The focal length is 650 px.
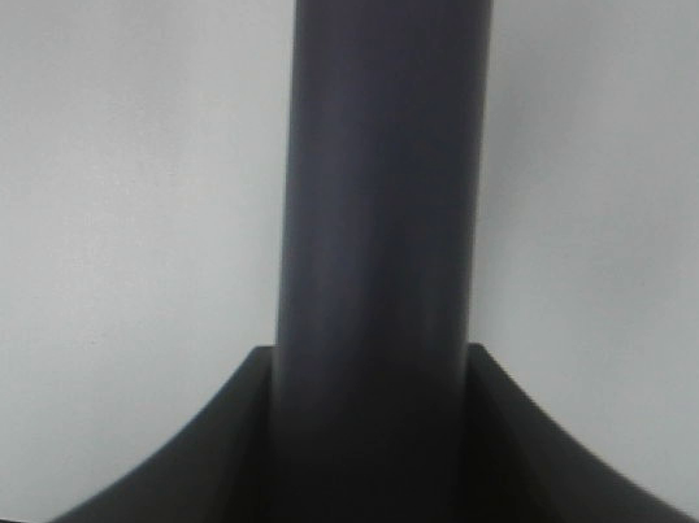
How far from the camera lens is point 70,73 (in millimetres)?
255

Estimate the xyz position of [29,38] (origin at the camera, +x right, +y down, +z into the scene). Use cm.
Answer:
(-12.4, -8.6, 25.2)

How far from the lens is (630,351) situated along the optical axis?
298mm

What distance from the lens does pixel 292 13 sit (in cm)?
25.6

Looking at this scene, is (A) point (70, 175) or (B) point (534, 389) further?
(B) point (534, 389)

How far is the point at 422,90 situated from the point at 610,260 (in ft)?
0.735

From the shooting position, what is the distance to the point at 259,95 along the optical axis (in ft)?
0.860

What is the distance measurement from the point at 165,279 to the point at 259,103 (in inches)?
3.29

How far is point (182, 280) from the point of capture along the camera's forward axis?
0.277 m

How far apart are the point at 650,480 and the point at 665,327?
2.97 inches

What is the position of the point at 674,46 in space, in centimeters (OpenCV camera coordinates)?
(13.7, -9.1, 26.9)

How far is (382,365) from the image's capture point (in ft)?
0.305

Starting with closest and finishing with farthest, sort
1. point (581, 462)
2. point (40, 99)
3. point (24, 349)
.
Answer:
point (581, 462)
point (40, 99)
point (24, 349)

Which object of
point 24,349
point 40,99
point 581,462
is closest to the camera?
point 581,462

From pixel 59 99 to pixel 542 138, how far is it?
0.648 ft

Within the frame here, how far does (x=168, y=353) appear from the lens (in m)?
0.283

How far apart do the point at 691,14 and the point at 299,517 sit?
0.267 m

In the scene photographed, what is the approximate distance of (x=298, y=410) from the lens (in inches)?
3.79

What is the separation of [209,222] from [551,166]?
0.147 m

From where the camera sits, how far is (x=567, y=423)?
304 mm

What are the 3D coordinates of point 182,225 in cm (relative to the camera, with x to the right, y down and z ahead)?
(-6.9, -1.5, 27.1)
